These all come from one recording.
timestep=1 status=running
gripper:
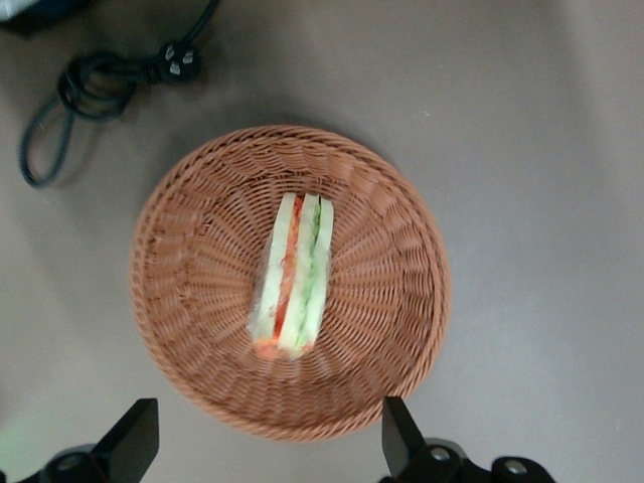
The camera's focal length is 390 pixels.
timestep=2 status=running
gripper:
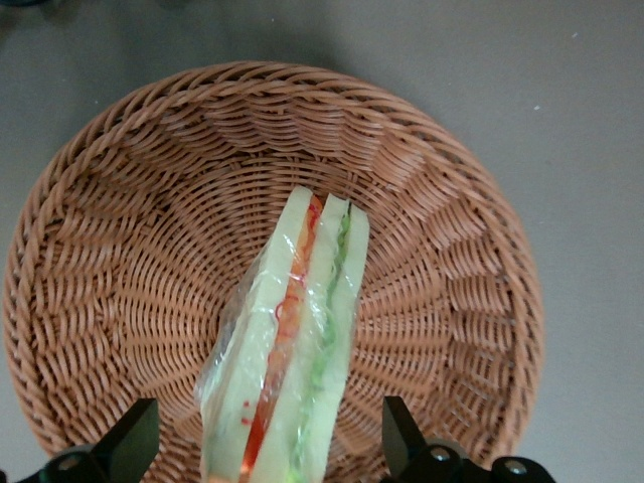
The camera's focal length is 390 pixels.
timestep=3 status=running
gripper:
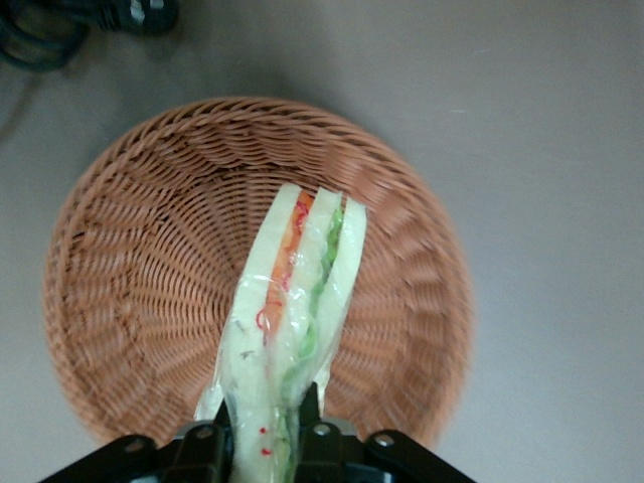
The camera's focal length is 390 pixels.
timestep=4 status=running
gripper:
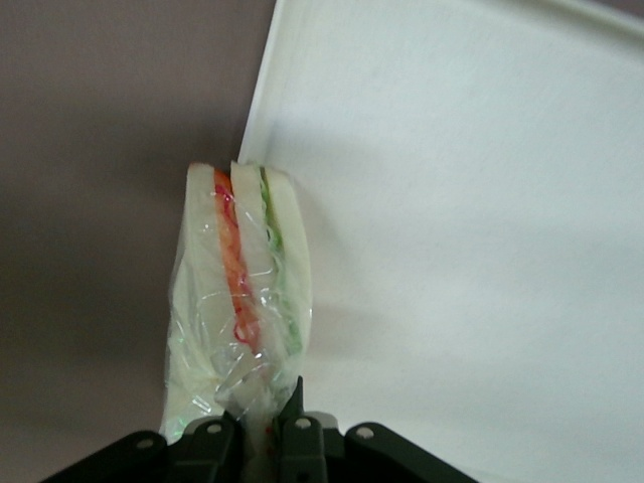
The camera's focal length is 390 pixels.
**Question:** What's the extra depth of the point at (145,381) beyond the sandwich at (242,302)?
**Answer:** 9.8 cm

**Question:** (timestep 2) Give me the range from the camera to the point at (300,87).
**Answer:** 18.2 cm

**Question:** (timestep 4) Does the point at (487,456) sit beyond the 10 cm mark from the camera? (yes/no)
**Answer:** yes

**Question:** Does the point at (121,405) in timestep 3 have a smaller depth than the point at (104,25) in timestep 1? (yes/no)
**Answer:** yes

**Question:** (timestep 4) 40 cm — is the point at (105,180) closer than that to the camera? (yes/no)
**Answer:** yes

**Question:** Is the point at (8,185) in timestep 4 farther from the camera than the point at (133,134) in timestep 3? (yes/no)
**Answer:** no

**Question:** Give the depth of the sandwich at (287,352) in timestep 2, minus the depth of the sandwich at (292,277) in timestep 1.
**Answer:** -14.2 cm

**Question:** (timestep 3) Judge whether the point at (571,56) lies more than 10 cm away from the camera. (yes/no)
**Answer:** yes

